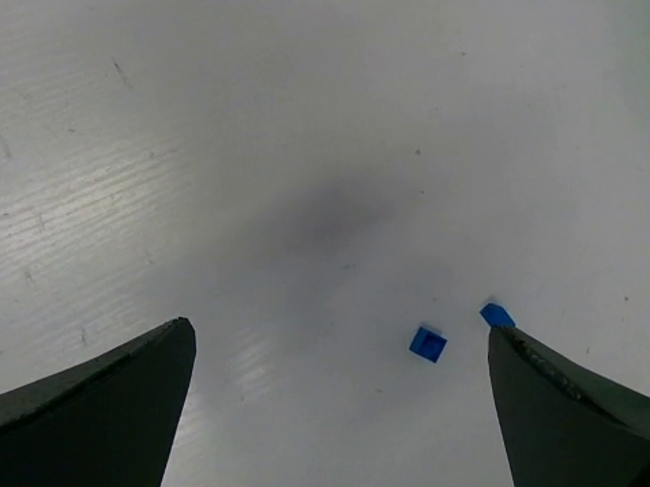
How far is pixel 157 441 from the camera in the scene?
0.125m

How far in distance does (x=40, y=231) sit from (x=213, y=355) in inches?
4.14

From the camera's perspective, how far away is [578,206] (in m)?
0.337

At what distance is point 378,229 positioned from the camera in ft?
1.009

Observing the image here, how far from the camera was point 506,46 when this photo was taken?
1.045 ft

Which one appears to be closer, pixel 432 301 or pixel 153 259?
pixel 153 259

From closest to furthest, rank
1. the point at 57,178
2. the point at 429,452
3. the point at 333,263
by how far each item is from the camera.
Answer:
the point at 57,178
the point at 333,263
the point at 429,452

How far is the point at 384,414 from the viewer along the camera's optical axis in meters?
0.315

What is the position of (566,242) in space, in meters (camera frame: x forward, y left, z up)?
(0.336, -0.157, 0.000)

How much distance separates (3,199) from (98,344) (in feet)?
0.274

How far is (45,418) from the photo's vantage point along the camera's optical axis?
0.272 ft

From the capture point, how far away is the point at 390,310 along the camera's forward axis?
31.2 centimetres

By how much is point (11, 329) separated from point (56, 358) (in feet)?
0.081

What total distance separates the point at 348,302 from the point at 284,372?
0.175ft

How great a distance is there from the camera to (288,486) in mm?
305

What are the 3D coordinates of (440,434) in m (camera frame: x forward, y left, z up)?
(0.324, -0.073, -0.120)

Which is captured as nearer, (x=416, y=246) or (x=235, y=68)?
(x=235, y=68)

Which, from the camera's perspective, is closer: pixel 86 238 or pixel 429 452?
pixel 86 238

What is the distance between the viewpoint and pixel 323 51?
29.5 cm

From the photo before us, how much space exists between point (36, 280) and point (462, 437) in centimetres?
25.9

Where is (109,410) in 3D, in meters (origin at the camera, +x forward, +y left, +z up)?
(0.103, 0.041, -0.032)

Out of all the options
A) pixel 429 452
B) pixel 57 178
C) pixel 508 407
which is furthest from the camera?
pixel 429 452

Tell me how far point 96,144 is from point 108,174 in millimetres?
15
